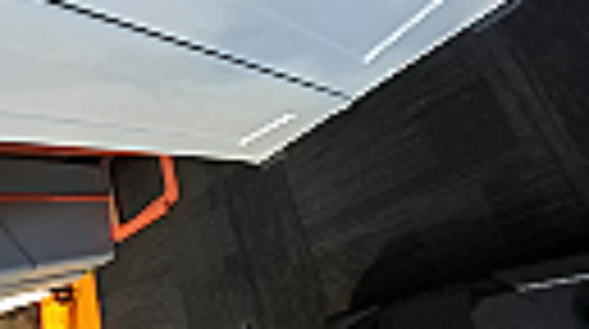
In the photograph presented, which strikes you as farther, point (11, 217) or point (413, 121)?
point (11, 217)

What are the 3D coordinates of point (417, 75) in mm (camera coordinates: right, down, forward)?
(298, -215, 946)

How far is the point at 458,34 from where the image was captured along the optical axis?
2.912 ft

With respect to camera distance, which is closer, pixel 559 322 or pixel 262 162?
pixel 559 322

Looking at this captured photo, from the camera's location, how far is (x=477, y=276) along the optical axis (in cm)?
82.6

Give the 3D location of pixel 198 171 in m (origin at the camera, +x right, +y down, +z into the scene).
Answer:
(-0.345, 0.024, 1.456)

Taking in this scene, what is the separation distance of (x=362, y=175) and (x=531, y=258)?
0.415 metres

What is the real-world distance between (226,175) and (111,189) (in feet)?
2.496

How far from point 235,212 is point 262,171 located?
176 mm

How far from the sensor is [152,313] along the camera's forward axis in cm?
156.6

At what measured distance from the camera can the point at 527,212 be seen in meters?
0.777

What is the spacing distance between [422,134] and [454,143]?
7.9 centimetres

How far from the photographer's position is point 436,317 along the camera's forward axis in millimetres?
660

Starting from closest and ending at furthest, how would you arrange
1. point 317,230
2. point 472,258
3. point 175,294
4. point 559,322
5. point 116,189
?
point 559,322, point 472,258, point 317,230, point 175,294, point 116,189

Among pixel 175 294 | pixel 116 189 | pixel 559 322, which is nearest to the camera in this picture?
pixel 559 322

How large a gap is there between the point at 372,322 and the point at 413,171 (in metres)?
0.370

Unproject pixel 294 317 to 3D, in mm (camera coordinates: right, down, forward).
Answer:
(1, 429, 1131)

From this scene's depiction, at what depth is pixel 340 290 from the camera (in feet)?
3.414

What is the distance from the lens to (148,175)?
1.649 meters

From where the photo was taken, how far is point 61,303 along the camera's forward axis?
194.9cm

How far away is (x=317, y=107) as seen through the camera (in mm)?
1015

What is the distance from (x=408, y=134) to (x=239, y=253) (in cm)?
66.4
